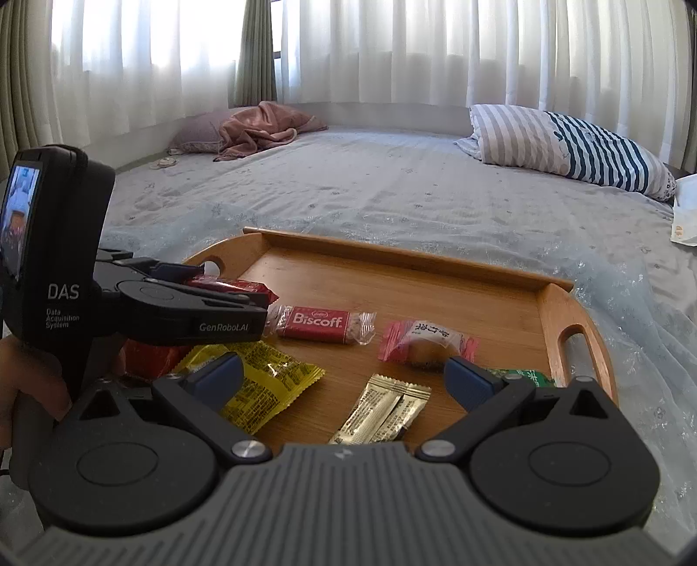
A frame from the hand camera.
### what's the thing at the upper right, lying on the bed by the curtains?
It's a striped pillow.

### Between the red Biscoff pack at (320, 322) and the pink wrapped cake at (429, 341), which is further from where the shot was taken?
red Biscoff pack

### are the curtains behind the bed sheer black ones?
No, the sheer ones are white.

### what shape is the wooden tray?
It's rectangular, with a curved handle at each end.

